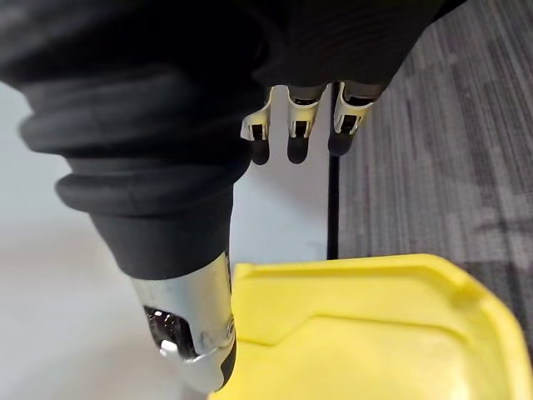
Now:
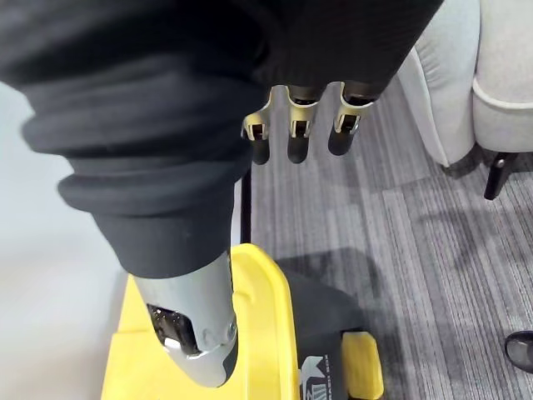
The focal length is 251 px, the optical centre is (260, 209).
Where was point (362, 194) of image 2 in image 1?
[501, 195]
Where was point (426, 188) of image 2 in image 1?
out of view
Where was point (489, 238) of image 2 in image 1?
out of view
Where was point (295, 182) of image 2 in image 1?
[398, 178]
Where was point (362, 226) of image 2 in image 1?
[501, 236]
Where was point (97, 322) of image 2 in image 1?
hidden
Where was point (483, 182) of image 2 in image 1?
out of view
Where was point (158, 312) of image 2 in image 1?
on the gripper
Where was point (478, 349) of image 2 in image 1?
out of view
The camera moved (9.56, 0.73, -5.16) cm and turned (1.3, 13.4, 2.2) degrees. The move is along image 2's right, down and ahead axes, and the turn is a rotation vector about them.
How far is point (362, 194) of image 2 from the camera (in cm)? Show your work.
Same point in image 1: (501, 195)
Lens distortion: small
Without the rotation = (501, 195) rotated by (-1.3, -13.4, -2.2) degrees = (407, 196)
Parallax in x = 407 - 362 = 45 px
Pixels from centre = 407 - 260 = 147 px
Depth = (focal length * move right - pixels from centre * move ahead) / parallax = (251 * 9.56 - 147 * (-5.16)) / 45 = (2399.56 - (-758.52)) / 45 = 3158.08 / 45 = 70.2 cm
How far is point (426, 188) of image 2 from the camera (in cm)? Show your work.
Same point in image 1: out of view, so can't triangulate
Depth ≈ 59.9 cm
